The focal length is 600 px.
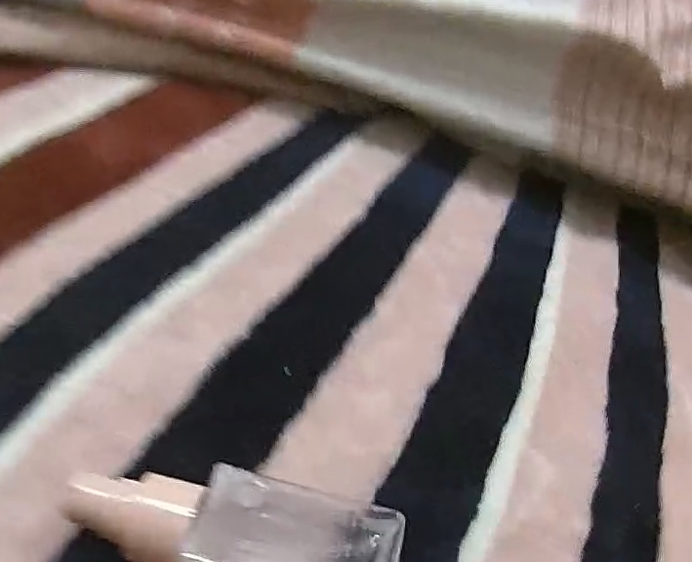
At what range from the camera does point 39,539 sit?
0.438 ft

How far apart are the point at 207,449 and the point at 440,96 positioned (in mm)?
273

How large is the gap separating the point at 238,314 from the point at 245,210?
0.252ft

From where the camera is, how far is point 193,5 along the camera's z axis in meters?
0.373

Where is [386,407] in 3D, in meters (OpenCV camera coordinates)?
(0.014, 0.042, 0.199)

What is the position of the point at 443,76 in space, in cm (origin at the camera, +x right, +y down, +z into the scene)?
(6.4, -12.8, 35.6)

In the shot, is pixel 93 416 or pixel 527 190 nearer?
pixel 93 416

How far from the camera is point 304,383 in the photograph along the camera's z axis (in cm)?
19.9

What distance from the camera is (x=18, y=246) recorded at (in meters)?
0.224

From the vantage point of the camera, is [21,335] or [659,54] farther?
[659,54]

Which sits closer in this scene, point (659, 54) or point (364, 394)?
point (364, 394)

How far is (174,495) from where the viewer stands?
0.444ft

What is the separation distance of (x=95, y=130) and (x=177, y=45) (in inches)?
4.12

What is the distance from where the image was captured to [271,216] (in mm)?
280

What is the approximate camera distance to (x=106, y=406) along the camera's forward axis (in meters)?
0.172

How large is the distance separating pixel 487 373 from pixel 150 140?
218 millimetres

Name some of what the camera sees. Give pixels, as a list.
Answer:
- clear spray bottle (287, 547)

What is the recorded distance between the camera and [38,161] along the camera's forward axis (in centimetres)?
28.2
